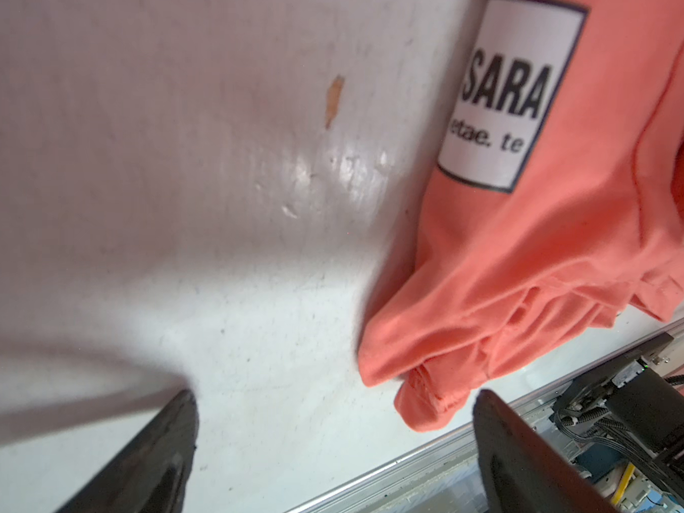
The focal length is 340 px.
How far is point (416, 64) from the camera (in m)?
0.070
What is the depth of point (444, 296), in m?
0.103
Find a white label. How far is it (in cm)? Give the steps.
Position in the image: (529, 32)
Edges: (465, 75), (551, 104)
Apparent size = √((551 - 465)² + (104 - 75)²) = 91 px
Physical size ≈ 1.8 cm
Depth = focal length × physical size / apparent size = 340 × 1.8 / 91 = 6.7 cm
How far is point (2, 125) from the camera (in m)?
0.048
